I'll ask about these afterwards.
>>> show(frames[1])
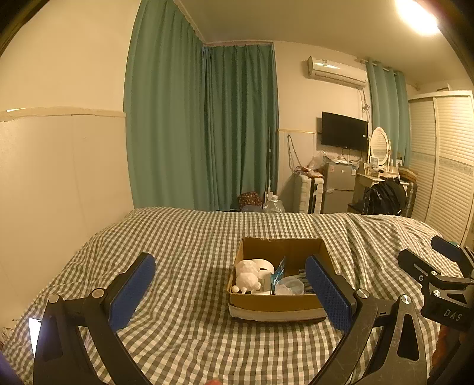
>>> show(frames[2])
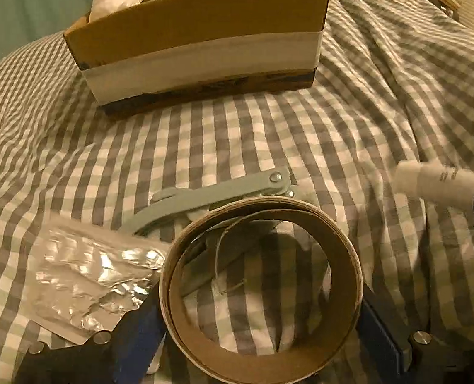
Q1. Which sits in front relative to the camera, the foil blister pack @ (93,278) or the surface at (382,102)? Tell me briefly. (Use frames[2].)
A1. It looks like the foil blister pack @ (93,278) is nearer.

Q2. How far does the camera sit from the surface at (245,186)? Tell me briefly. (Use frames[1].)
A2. About 254 centimeters.

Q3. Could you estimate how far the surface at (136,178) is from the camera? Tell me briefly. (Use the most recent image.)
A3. Depth: 17 centimeters.

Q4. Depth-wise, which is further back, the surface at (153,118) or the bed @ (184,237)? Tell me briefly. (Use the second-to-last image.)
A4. It would be the surface at (153,118).

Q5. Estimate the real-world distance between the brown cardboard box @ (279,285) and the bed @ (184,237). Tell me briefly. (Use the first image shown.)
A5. approx 40 centimeters

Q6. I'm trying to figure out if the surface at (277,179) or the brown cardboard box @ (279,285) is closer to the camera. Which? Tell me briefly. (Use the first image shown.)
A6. It's the brown cardboard box @ (279,285).

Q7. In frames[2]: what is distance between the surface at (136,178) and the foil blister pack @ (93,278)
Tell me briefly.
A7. I'd say 8 centimeters.

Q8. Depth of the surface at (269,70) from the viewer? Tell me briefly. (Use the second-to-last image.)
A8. Estimated at 196 centimeters.

